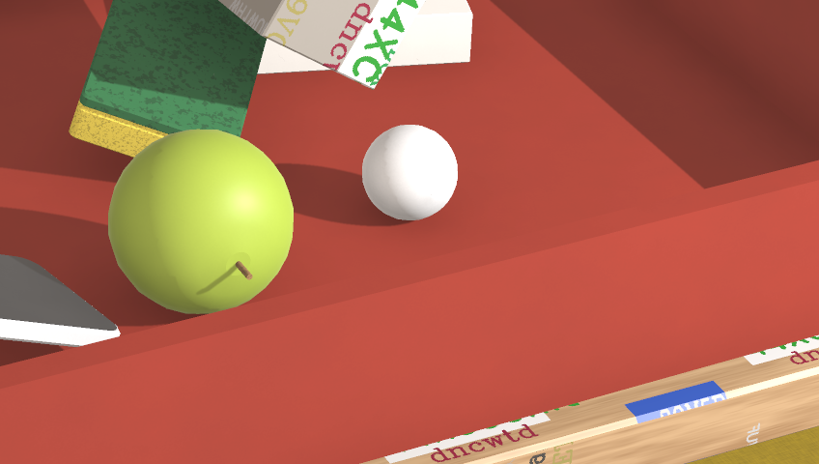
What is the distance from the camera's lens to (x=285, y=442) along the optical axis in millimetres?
1157

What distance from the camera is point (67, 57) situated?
56.14 inches

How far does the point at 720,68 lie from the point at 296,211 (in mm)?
234

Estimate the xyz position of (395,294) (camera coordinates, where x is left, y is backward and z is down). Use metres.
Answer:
(0.005, -1.147, 0.023)

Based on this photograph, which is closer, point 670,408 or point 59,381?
point 59,381

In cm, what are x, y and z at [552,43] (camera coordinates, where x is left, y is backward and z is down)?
(-6.6, -145.8, -8.6)

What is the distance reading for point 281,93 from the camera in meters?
1.408

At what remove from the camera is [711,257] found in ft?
3.992

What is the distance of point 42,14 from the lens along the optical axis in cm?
145.9

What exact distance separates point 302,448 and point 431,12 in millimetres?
320

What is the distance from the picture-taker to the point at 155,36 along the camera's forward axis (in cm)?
134.7

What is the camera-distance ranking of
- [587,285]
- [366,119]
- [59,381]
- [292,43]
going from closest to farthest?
[59,381]
[587,285]
[292,43]
[366,119]

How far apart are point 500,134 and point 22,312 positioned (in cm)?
28.3

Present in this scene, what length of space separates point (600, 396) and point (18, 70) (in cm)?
34.0

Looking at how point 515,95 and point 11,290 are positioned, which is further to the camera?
point 515,95

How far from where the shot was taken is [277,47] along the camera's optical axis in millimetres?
1415

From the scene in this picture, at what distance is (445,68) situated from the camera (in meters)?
1.434
